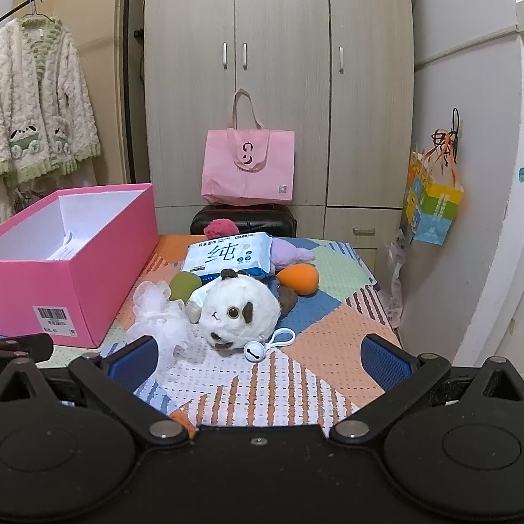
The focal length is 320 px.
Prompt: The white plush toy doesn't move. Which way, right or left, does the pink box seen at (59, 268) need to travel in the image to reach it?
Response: Right

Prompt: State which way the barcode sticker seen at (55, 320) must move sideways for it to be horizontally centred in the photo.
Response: Right

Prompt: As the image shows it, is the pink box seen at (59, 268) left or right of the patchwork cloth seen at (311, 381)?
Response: Left

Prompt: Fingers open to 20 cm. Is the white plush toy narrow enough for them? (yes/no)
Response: Yes

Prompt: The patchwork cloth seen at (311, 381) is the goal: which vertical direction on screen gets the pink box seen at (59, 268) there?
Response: Down

